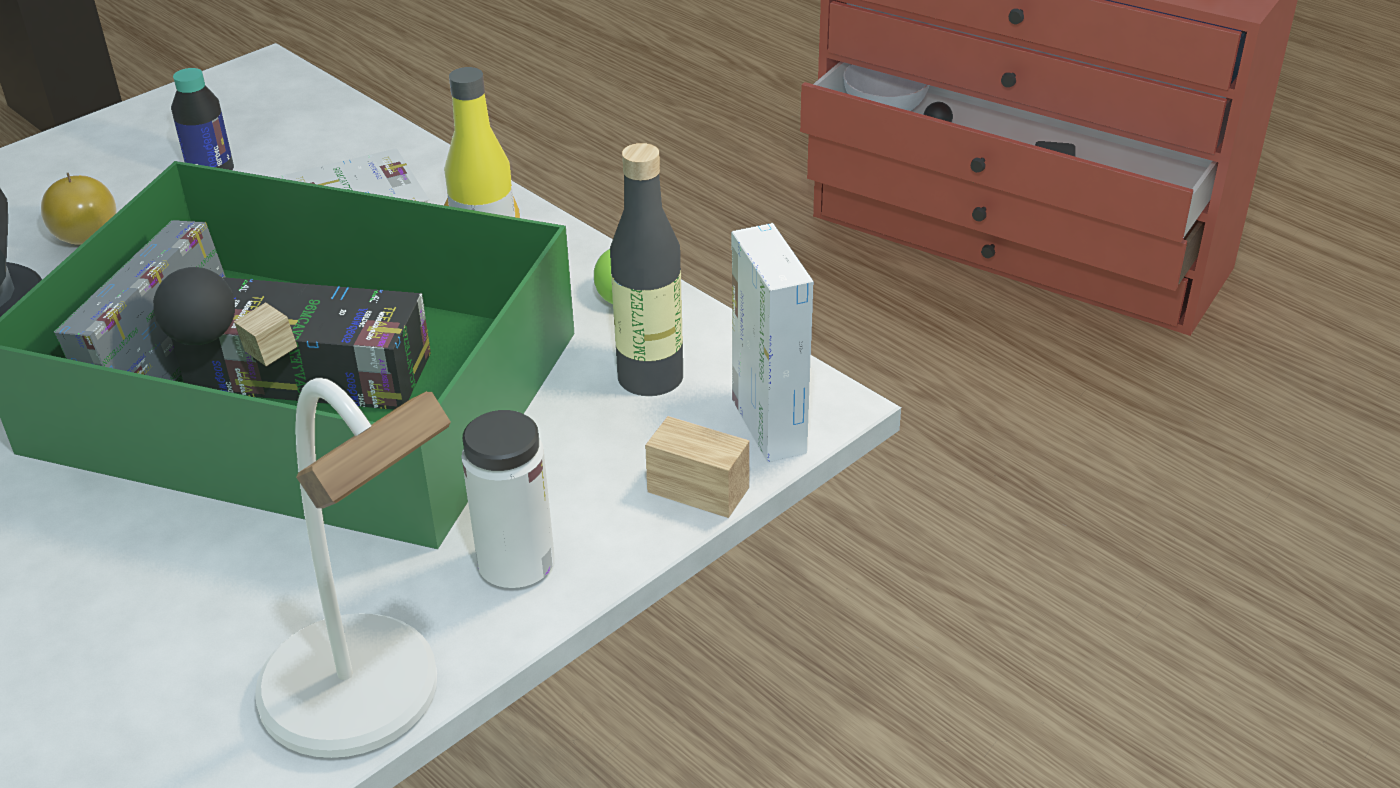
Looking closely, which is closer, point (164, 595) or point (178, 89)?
point (164, 595)

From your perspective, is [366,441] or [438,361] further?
[438,361]

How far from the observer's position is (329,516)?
1.279 meters

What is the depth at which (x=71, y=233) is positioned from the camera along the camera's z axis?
62.23 inches

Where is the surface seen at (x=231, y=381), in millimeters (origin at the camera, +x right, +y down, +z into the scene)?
(-416, -11, 1404)

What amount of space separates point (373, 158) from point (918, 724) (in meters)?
1.136

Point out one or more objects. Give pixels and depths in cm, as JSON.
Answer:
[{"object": "box", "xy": [328, 341], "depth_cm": 136.0}]

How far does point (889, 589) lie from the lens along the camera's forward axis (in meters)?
2.483

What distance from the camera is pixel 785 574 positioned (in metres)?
2.512

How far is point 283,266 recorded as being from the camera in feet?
5.059

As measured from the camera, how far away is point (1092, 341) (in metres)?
2.974

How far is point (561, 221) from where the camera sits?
1.635 meters

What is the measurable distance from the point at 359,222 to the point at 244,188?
119 millimetres

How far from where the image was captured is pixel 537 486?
1172 millimetres

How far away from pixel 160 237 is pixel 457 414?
0.384m

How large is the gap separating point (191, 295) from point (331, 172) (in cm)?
41.1

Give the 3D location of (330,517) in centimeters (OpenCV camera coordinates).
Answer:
(-29.9, 10.0, 128.0)

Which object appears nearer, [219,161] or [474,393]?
[474,393]
